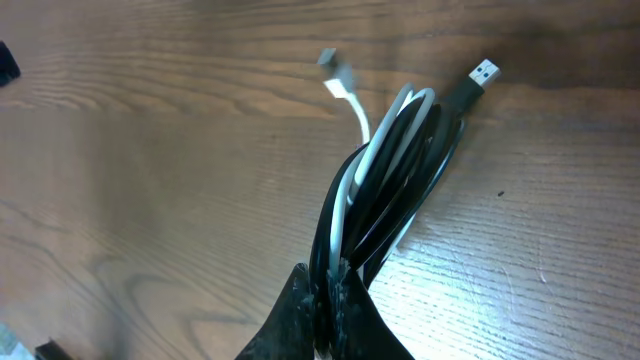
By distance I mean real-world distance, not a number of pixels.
1. How much distance lies between the spot at pixel (301, 184) and the spot at pixel (584, 216), point to point?
around 6.9 inches
2. How distant is the spot at pixel (521, 30) from the spot at pixel (223, 200)?
around 10.1 inches
3. The spot at pixel (623, 165) or the spot at pixel (27, 263), which one's closer?
the spot at pixel (623, 165)
4. What's farther from the viewpoint: the spot at pixel (584, 216) or the spot at pixel (301, 184)?
the spot at pixel (301, 184)
5. What's the depth to the spot at pixel (223, 200)?
around 11.9 inches
6. Please compute the straight-line distance between the spot at pixel (623, 165) and the spot at pixel (532, 319).
around 3.6 inches
7. Depth to the spot at pixel (521, 30), please.
around 6.9 inches
